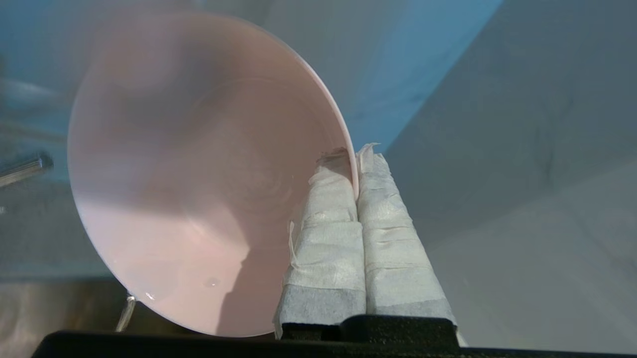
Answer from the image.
Q1. Give me the depth of the spot at 579,43. Report lengths in centimeters.
A1. 29.7 cm

Q2. Give me the depth of the spot at 54,169. Report lengths in centimeters.
A2. 26.9 cm

Q3. Give me the depth of the spot at 608,60. Report lengths in centimeters.
A3. 27.9 cm

Q4. Give me the depth of the spot at 496,203. Report lengths in centimeters.
A4. 33.4 cm

Q5. Give me the depth of the spot at 475,261. Report lengths in centimeters.
A5. 34.6 cm

